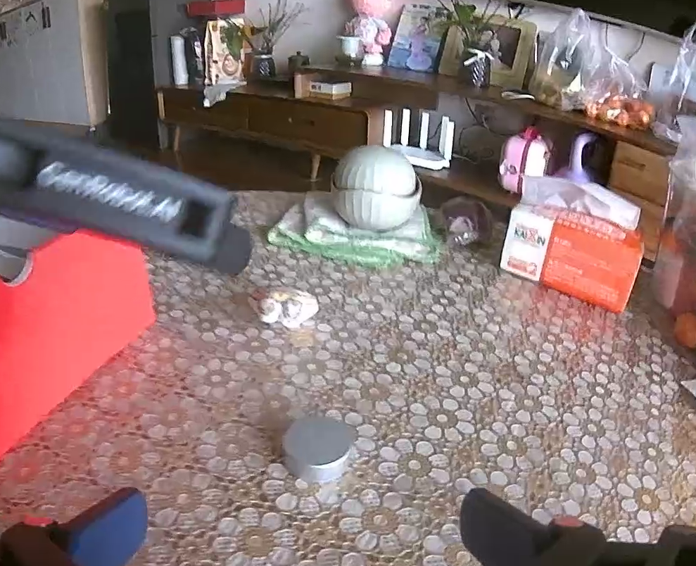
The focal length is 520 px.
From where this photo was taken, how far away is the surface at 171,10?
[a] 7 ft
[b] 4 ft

a

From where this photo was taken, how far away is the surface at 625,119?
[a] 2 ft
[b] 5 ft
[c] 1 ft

b

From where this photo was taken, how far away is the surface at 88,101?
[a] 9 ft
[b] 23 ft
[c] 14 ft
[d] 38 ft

a

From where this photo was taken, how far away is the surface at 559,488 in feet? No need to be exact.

1 ft

